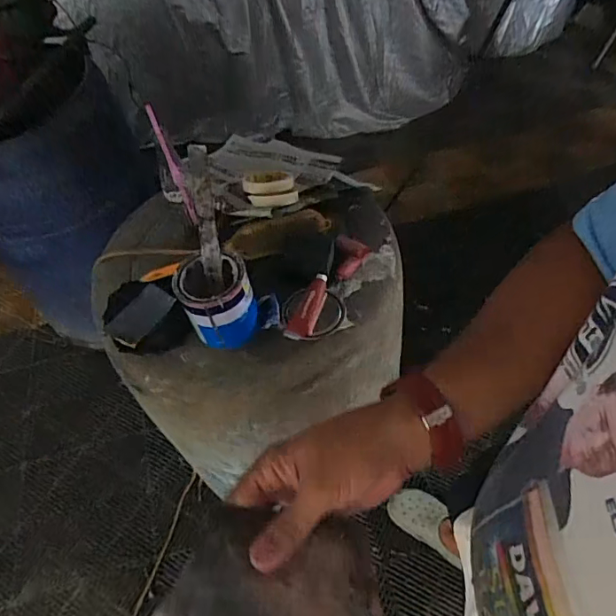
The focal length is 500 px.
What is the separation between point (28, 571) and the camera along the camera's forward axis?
137.7 cm

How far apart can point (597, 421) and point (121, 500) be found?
148.2 centimetres

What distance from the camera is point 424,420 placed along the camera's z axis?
0.35 metres

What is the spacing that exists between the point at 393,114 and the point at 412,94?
140mm

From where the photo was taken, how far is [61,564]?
1.40m

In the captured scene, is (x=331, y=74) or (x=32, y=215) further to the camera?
(x=331, y=74)

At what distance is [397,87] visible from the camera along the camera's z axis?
234.7 cm

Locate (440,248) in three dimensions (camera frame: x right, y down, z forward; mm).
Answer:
(553, -247, 2076)

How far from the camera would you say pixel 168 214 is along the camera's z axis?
1.02 metres

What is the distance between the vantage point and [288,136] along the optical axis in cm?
250.9

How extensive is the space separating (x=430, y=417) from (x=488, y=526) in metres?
0.13

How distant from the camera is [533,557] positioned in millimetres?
345

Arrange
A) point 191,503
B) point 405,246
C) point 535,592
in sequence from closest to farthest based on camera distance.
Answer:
1. point 535,592
2. point 191,503
3. point 405,246

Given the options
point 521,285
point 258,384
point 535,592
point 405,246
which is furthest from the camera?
point 405,246

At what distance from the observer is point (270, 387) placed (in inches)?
30.17

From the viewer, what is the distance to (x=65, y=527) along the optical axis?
1.43 meters

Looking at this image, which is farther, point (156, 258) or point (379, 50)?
point (379, 50)

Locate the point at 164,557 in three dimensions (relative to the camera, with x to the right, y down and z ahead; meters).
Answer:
(-0.411, 0.716, 1.431)

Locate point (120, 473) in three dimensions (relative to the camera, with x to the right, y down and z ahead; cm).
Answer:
(-56.7, 50.3, 151.5)

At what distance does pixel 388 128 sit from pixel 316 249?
1821 mm

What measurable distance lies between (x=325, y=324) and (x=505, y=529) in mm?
446

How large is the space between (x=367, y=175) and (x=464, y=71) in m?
0.75

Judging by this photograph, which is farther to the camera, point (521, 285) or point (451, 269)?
point (451, 269)
